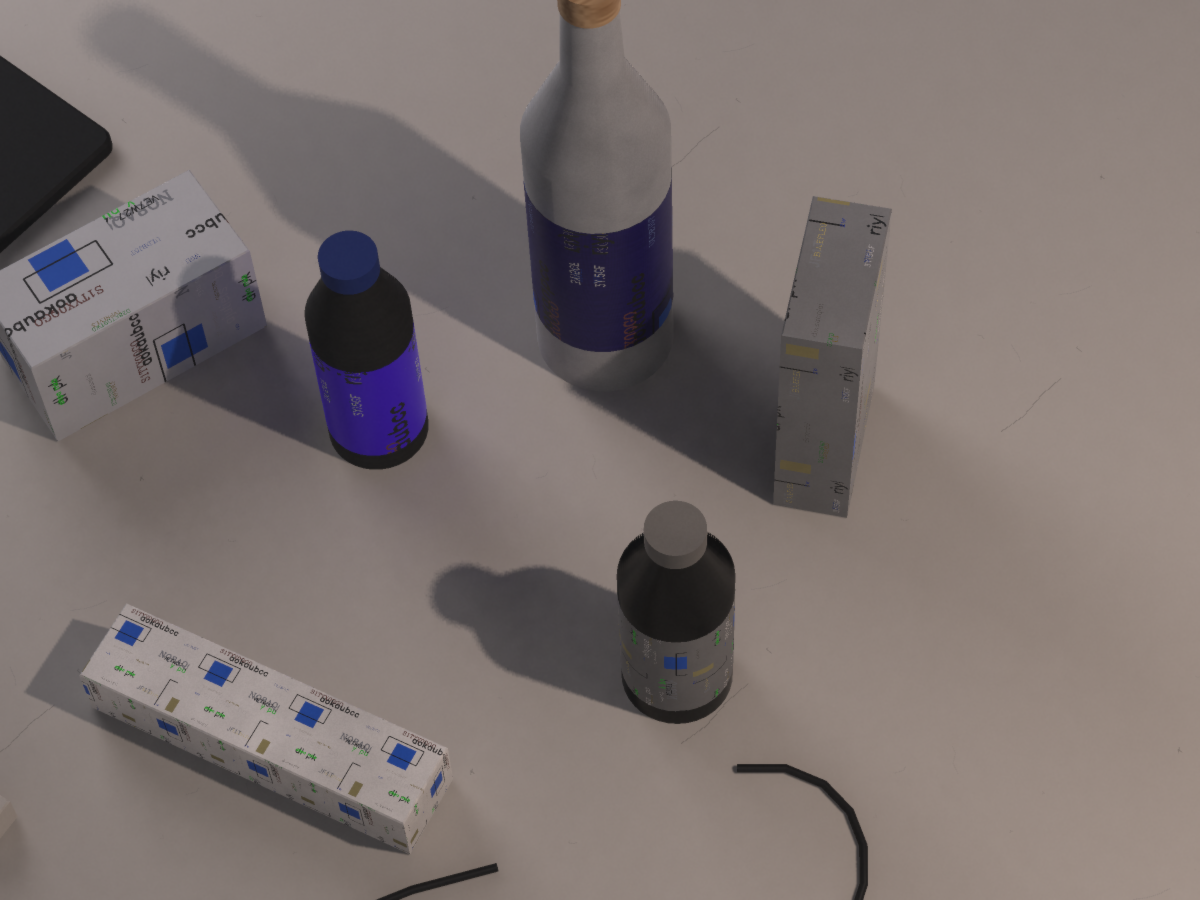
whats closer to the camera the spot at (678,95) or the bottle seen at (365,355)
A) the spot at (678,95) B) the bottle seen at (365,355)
B
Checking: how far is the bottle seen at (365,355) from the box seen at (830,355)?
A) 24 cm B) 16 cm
A
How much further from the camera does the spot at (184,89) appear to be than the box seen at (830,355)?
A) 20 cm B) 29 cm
B
